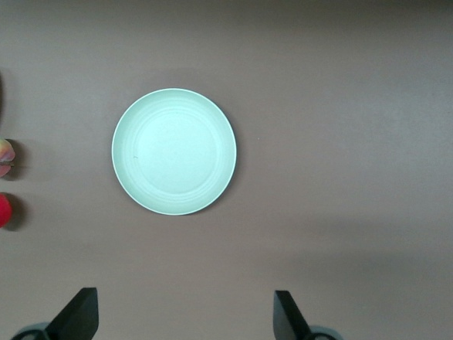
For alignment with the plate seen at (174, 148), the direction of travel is left.
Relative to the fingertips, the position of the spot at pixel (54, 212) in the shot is higher.
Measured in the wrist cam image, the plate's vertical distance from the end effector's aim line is 3 inches up.
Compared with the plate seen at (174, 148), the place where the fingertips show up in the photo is lower.
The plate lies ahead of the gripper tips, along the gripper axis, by 16 inches.
